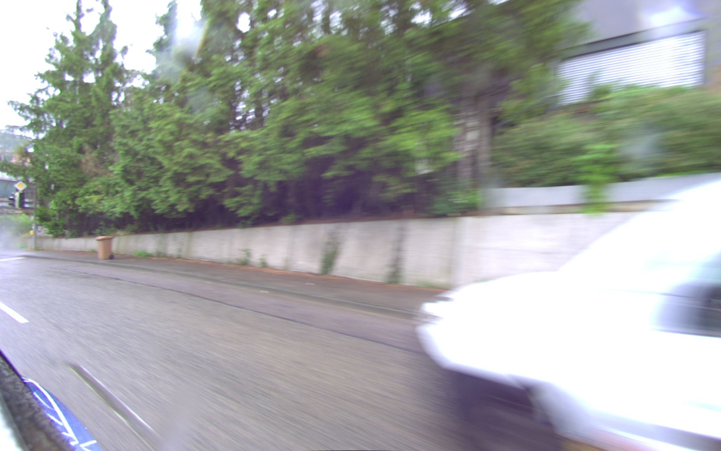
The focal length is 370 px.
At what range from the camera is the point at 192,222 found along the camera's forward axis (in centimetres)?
1504

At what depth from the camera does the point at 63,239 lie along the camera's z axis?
2065 cm

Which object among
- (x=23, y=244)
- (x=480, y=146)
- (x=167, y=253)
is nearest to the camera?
(x=480, y=146)

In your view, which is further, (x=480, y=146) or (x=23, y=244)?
(x=23, y=244)

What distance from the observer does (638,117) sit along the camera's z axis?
6986mm

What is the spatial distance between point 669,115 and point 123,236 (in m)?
20.0

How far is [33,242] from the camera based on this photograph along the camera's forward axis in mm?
21455

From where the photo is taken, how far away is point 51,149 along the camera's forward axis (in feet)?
56.1

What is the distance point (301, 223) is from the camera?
1095 centimetres

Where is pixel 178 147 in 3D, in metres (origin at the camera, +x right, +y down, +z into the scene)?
(-4.97, -2.09, 10.54)

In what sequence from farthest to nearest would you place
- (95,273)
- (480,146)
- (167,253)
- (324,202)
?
(167,253) > (95,273) > (324,202) > (480,146)

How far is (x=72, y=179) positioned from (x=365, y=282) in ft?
55.0

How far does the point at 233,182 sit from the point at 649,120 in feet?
34.3

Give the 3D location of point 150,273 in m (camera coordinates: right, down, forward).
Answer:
(-6.50, 1.53, 11.90)

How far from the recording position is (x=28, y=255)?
1848 cm

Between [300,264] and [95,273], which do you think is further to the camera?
[95,273]

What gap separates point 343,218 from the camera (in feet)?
32.5

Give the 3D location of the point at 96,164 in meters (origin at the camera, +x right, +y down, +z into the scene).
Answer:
(-11.70, -2.63, 16.98)

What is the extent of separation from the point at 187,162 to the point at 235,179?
1650 mm

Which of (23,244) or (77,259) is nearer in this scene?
(77,259)

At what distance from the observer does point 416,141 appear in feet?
21.1

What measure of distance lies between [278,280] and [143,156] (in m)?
9.32

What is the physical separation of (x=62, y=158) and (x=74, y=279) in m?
9.53
